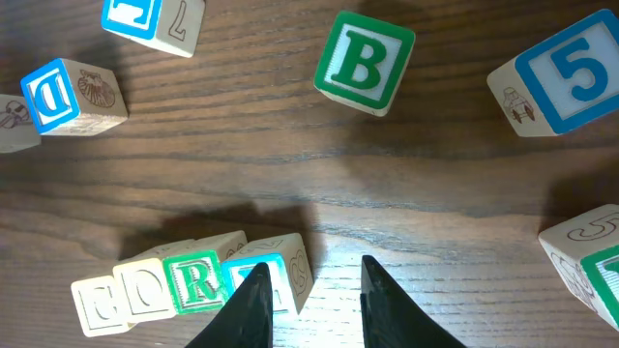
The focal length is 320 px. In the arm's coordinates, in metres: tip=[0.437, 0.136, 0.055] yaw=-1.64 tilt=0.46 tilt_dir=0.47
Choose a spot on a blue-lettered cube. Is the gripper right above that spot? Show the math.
Blue-lettered cube: pixel (160, 23)
Going straight down, the gripper lands at: (337, 239)
Gap right in the image ≈ -0.074 m
Gap up in the image ≈ 0.098 m
Image right, in the arm's axes = (cos(yaw), sin(yaw)) = (cos(-1.64), sin(-1.64)) = (-0.069, -0.998)
Image up, in the arm's axes = (-sin(yaw), cos(yaw)) = (0.998, -0.069)
Move = gap right × image right + gap up × image up = -0.074 × (-0.069, -0.998) + 0.098 × (0.998, -0.069) = (0.103, 0.067) m
Target = tip + move = (0.437, 0.136) + (0.103, 0.067) = (0.540, 0.203) m
Length of the move = √(0.103² + 0.067²) = 0.123 m
Lined up (within 0.02 m)? 0.123 ≥ 0.02, so no
